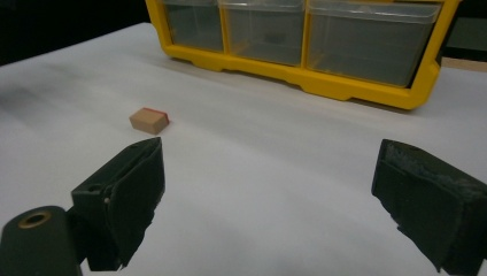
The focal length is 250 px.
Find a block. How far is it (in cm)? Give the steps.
Pixel: (149, 120)
Opposite edges: (131, 115), (167, 125)
Size in the image = √((167 - 131)² + (125 - 115)²) = 37 px
Actual size ≈ 4.2 cm
Depth = focal length × actual size / size in the image = 250 × 4.2 / 37 = 28.4 cm
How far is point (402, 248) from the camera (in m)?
0.156
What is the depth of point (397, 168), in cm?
8.1
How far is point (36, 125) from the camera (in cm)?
30.1
